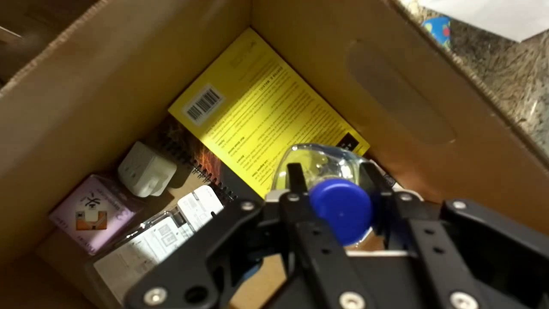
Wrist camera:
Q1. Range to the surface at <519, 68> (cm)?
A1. 40.3

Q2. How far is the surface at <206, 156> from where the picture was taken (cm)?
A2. 38.0

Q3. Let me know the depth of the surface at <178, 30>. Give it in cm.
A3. 23.7

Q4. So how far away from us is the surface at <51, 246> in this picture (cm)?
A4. 37.7

